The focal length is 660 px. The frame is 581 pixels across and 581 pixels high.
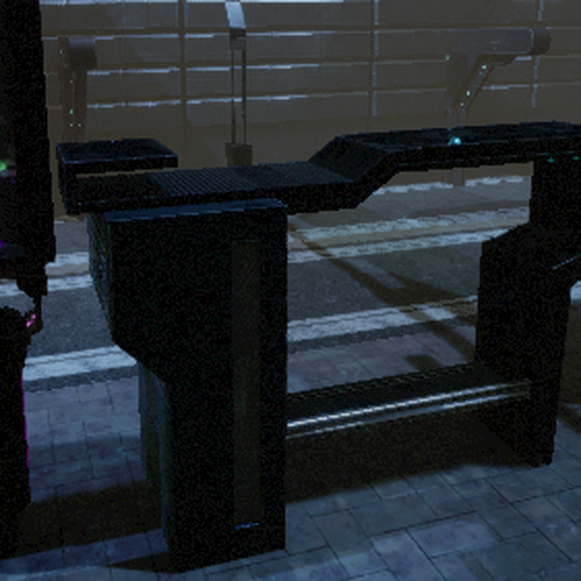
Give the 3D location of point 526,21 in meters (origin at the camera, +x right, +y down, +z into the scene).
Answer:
(7.62, -8.89, 21.60)

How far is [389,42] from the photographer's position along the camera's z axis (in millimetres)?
19939

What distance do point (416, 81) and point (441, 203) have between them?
4.14m

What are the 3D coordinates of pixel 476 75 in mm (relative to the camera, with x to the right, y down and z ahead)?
(5559, -6631, 20135)

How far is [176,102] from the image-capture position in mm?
18035

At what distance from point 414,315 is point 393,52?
36.2ft

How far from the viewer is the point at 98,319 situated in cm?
1169

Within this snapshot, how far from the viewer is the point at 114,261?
210 inches

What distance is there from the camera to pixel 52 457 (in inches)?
318

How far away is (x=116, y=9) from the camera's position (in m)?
16.4

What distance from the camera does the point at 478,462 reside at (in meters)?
8.53

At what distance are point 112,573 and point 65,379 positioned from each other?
3785 millimetres

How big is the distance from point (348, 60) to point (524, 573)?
16.0 meters

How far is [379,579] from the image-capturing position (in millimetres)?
6801

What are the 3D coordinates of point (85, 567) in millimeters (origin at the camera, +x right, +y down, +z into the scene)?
(-1979, 2537, 6628)

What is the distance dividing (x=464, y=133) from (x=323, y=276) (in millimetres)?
6919

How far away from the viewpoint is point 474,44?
1968 cm

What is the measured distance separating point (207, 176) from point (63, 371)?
497 centimetres
